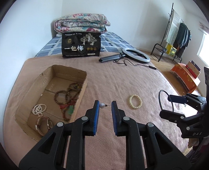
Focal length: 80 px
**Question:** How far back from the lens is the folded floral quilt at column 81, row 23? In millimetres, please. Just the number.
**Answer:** 793

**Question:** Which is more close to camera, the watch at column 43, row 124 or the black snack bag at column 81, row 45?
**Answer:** watch

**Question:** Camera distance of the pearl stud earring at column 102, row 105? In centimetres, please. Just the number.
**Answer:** 12.1

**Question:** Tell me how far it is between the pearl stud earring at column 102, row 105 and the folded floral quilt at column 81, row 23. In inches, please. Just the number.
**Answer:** 42.3

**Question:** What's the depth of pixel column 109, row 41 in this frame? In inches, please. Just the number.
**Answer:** 33.0

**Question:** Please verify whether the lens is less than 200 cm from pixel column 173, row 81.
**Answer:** Yes

